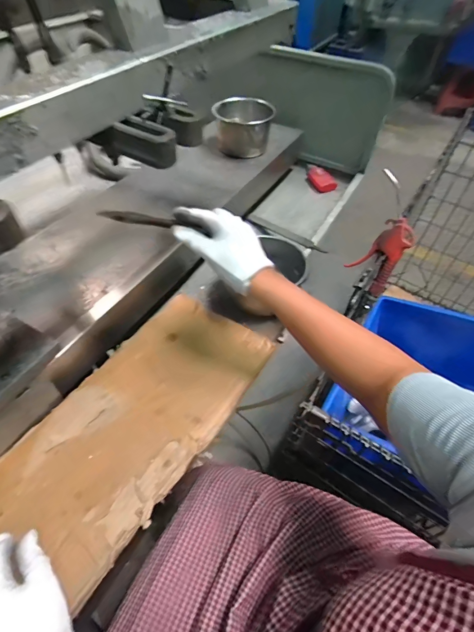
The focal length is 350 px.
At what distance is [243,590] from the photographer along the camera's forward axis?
0.472 m

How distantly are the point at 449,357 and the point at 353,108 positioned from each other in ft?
2.889

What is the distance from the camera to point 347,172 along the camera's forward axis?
3.386 feet

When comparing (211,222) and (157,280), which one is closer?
(211,222)

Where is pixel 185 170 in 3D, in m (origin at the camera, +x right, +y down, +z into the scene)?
(-0.133, -0.376, 0.903)

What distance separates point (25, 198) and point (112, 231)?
1.715 feet

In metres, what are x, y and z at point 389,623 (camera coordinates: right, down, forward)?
(0.100, 0.201, 0.229)

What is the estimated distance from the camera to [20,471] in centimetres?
44.2

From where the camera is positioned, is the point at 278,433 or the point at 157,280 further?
the point at 278,433

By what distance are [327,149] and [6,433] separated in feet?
3.723

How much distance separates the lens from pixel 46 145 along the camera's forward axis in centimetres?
28.4

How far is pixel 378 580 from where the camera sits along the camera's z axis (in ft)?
0.877

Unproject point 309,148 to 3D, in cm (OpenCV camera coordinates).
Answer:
(24.5, -56.8, 118.9)

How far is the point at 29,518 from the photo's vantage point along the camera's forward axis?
406mm

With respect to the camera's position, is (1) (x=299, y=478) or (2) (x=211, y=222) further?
(1) (x=299, y=478)

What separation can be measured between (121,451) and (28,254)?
40.5 centimetres

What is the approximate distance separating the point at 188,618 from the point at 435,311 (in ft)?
3.518

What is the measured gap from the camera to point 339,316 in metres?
0.433

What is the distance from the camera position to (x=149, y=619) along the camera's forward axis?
0.490m

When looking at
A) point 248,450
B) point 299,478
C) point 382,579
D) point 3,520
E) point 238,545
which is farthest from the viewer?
point 248,450

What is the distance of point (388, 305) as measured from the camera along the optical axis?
1.243 metres

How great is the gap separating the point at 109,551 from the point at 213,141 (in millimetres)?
902

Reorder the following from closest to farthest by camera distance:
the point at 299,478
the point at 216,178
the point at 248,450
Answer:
the point at 216,178 → the point at 299,478 → the point at 248,450
